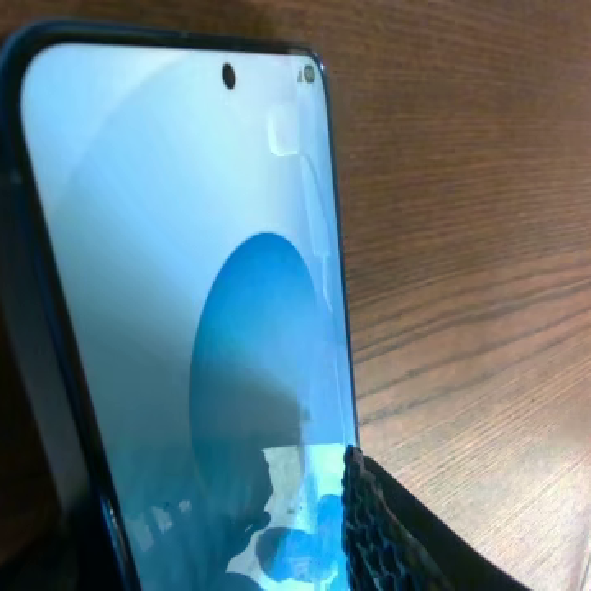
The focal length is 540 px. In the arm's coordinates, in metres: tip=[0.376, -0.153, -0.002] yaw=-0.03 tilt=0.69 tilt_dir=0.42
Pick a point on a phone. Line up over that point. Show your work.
Phone: at (143, 137)
Spot straight below the gripper: (241, 484)
Offset right in the image ≈ -0.018 m
Offset up in the image ≈ 0.058 m
Image right, in the arm's axes = (cos(yaw), sin(yaw)) = (cos(-0.03), sin(-0.03)) = (1.000, -0.030)
Image up, in the arm's axes = (-sin(yaw), cos(yaw)) = (0.030, 1.000)
Move = offset right × image right + offset up × image up = -0.018 × (1.000, -0.030) + 0.058 × (0.030, 1.000) = (-0.016, 0.059) m
New position = tip + move = (0.376, -0.153) + (-0.016, 0.059) = (0.360, -0.094) m
Length of the move = √((-0.016)² + 0.059²) = 0.061 m
Lined up to begin with (within 0.02 m)? 0.061 ≥ 0.02, so no
